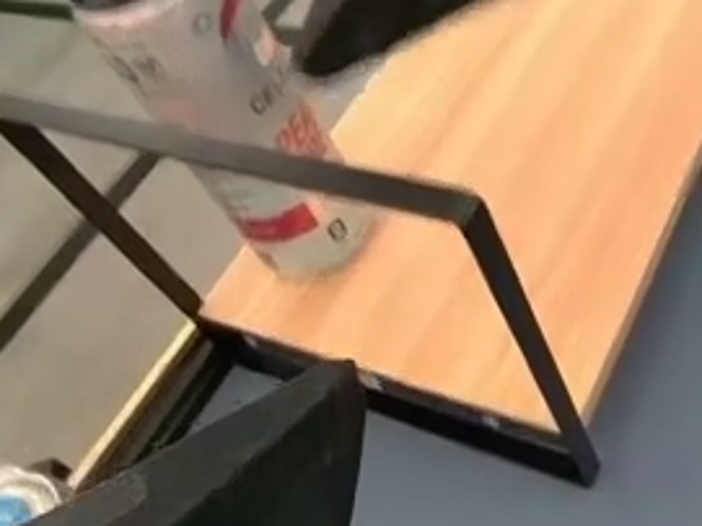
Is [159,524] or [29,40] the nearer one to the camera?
[159,524]

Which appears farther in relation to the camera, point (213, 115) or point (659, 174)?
point (659, 174)

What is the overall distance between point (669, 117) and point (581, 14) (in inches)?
4.14

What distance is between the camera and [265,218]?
383 millimetres

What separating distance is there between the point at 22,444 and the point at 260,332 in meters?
1.46

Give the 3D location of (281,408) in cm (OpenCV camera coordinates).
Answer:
(-0.7, 1.5, 9.2)

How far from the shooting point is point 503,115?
1.444ft

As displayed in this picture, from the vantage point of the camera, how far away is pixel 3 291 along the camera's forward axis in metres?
2.05

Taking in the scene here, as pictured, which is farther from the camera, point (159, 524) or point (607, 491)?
point (607, 491)

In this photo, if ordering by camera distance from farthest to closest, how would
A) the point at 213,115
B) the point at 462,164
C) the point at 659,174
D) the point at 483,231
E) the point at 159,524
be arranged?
the point at 462,164 > the point at 659,174 > the point at 213,115 > the point at 483,231 > the point at 159,524

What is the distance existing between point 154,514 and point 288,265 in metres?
0.34

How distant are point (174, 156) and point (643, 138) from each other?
0.23 meters

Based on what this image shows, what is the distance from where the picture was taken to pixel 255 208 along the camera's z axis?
37.8 centimetres

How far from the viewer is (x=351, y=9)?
25.0 cm

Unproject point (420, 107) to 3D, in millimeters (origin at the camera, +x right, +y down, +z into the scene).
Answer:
(40, -86, 467)

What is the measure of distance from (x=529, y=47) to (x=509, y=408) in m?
0.23

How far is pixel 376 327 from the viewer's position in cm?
38.4

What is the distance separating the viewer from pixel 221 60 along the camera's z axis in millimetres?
323

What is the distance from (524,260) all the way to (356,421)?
28.4cm

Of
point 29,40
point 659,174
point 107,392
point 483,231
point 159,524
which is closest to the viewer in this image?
point 159,524

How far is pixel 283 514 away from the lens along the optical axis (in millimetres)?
85

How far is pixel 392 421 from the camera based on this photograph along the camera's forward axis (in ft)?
1.34

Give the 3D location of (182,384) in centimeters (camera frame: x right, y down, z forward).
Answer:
(-8.1, 6.1, 45.0)
